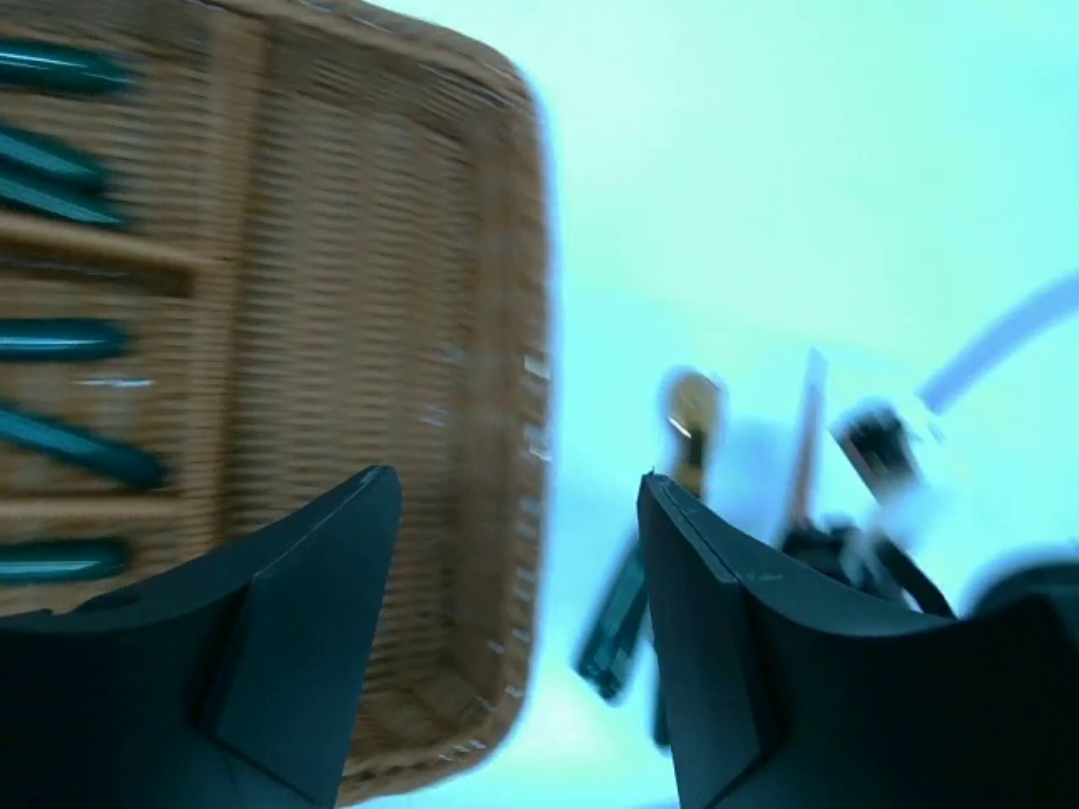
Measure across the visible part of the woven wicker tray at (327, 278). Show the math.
Physical span ≈ 19.2 cm
Edge pixels: (21, 401), (545, 401)
Span in the image = 545 - 21 = 524 px
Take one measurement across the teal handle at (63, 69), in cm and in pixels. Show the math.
Physical span ≈ 1.6 cm
Edge pixels: (61, 92), (67, 45)
Span in the image = √((67 - 61)² + (92 - 45)²) = 47 px
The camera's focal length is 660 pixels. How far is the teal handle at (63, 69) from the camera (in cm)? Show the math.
Depth = focal length · physical span / span in the image = 660 · 1.6 / 47 = 22.5 cm
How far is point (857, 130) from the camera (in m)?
0.470
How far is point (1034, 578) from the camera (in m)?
0.191
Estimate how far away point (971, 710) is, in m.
0.040
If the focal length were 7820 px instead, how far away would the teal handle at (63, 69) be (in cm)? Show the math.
Depth = focal length · physical span / span in the image = 7820 · 1.6 / 47 = 266.2 cm
